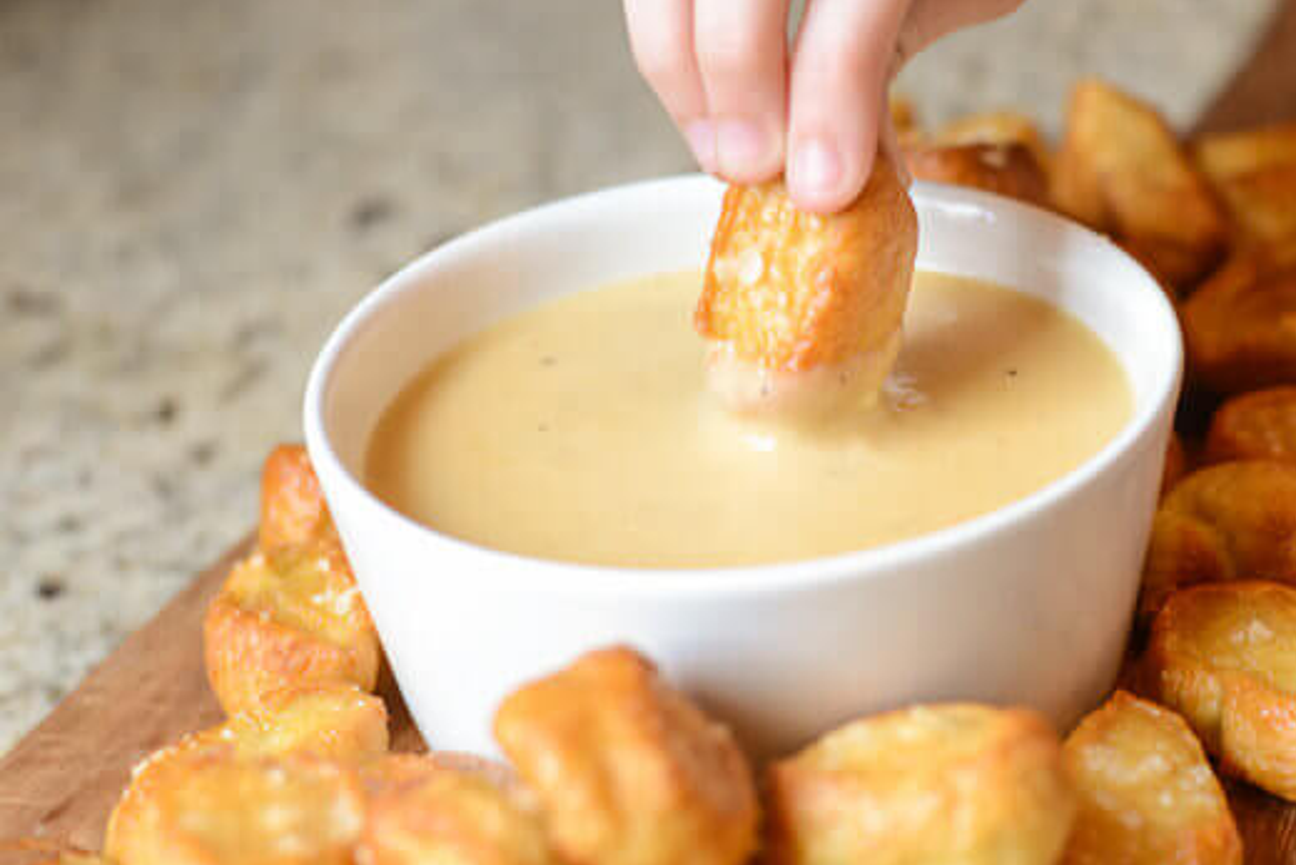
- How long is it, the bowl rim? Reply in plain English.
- The span of the bowl rim along its longest direction is 11.4 centimeters.
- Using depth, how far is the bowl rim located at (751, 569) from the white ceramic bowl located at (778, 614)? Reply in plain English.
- Going straight from the bowl rim located at (751, 569) to the white ceramic bowl located at (778, 614) covers 0.7 centimeters.
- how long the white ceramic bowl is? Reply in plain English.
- End to end, the white ceramic bowl spans about 11.0 centimeters.
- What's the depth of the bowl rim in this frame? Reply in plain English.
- Looking through the camera, the bowl rim is about 42.5 centimeters away.
